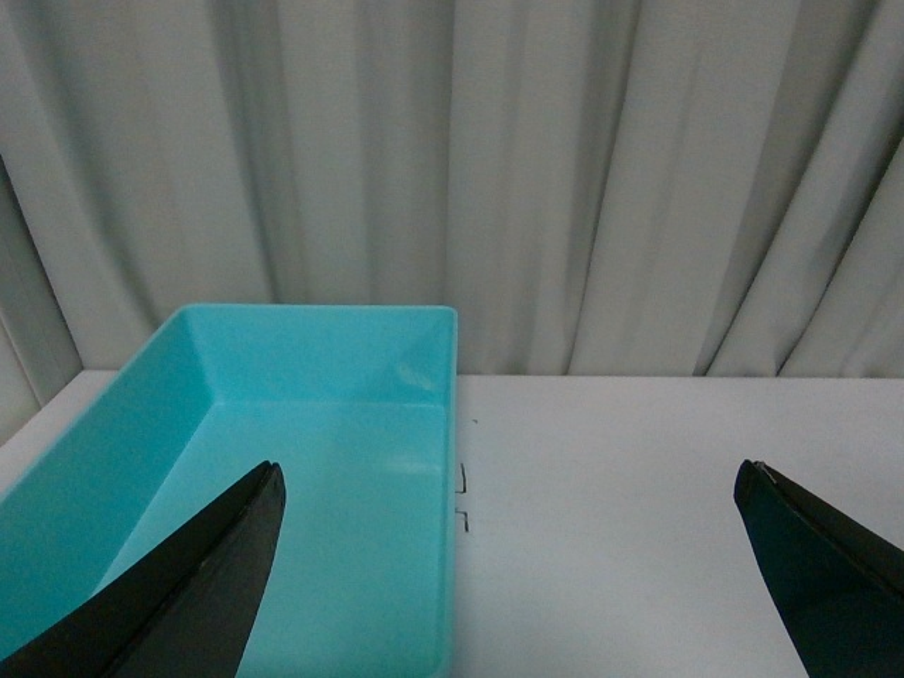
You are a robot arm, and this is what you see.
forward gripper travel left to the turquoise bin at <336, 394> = 35.6 centimeters
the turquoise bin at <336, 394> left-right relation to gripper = left
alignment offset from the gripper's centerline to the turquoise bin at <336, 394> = left 11.5 centimeters, down 23.2 centimeters
